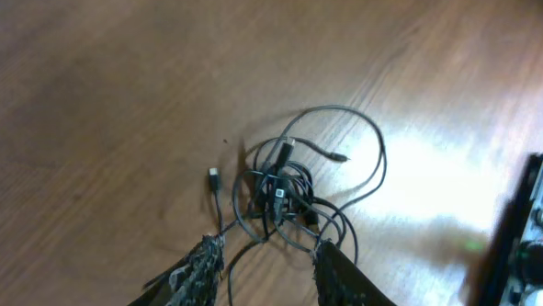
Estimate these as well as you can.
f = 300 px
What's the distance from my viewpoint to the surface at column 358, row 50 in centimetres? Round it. 40
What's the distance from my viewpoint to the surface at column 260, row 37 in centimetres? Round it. 35
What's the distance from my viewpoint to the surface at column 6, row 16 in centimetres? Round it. 26
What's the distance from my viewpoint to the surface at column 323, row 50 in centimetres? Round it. 38
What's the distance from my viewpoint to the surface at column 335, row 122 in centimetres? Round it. 38
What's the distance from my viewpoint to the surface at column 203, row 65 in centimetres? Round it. 32
